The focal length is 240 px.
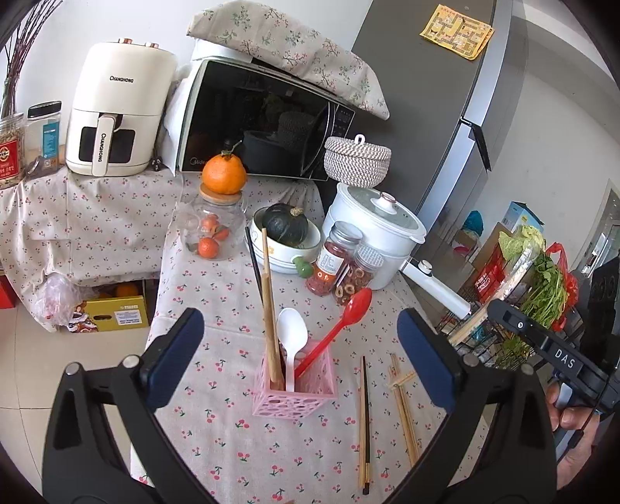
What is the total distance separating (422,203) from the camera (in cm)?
66.6

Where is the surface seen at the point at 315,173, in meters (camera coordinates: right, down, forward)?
(0.045, -0.205, 0.668)

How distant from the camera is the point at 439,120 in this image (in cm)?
57.1

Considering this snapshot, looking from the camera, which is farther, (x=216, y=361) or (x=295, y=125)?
(x=295, y=125)

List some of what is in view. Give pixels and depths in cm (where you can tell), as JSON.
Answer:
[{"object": "white spoon", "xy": [291, 337], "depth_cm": 24.0}, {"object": "red spoon", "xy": [341, 321], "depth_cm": 24.6}, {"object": "white pot", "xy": [378, 229], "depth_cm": 43.5}, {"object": "pink holder", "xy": [294, 390]}]

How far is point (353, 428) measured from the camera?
0.255 m

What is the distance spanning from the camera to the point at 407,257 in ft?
1.638

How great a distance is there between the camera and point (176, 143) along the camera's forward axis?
1.360ft

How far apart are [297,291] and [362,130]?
2.123 feet

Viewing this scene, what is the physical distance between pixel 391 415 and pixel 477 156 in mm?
800

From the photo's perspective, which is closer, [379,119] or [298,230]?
[298,230]

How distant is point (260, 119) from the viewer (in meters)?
0.472

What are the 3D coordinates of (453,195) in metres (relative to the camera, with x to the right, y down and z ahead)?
(0.488, -0.154, 0.630)

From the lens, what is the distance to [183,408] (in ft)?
0.685

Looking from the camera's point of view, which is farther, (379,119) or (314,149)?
(379,119)

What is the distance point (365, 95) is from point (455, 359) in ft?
2.201

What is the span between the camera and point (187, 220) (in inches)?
15.56

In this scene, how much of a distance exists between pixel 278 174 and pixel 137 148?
1.193 feet
